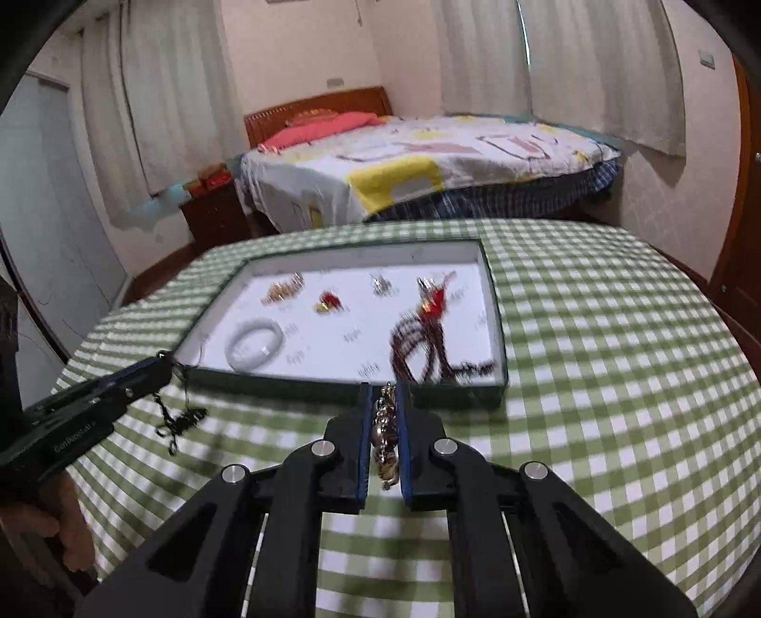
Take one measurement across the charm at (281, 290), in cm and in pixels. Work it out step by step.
True size ≈ 6.2 cm
Opposite edges: (261, 301), (303, 280)
Size in pixels = sqrt((303 - 261)^2 + (301 - 280)^2) = 47 px
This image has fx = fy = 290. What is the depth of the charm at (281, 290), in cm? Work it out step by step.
Distance from the camera = focal length * true size / size in pixels = 290 * 6.2 / 47 = 38.3 cm
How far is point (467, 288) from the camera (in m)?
0.31
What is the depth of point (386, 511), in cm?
15.5
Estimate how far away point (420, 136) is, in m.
0.92
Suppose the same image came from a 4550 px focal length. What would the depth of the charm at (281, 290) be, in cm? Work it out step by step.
Distance from the camera = focal length * true size / size in pixels = 4550 * 6.2 / 47 = 600.2 cm
